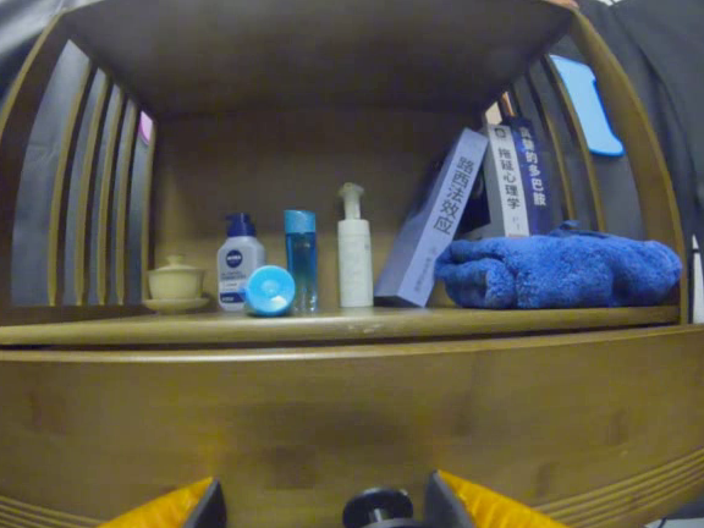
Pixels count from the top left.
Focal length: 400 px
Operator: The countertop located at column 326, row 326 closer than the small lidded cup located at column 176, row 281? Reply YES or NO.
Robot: YES
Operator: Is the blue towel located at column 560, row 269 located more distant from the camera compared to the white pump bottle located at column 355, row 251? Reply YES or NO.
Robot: NO
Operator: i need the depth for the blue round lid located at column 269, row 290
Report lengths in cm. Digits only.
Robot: 25
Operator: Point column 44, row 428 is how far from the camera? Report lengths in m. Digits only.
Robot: 0.13
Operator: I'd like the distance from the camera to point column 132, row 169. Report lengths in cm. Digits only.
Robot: 51
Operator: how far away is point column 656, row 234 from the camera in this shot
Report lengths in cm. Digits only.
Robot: 26
